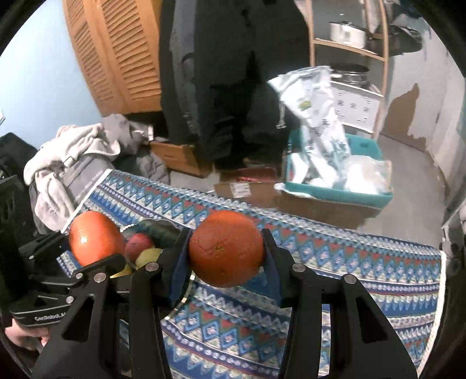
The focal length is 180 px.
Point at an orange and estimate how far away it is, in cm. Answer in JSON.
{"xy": [227, 244], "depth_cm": 9.1}
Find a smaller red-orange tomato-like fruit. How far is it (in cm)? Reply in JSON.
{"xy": [139, 241], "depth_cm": 34.0}
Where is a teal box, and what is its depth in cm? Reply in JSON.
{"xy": [360, 145], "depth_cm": 52.0}
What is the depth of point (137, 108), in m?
0.780
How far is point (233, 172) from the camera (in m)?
0.848
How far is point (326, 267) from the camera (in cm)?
28.6
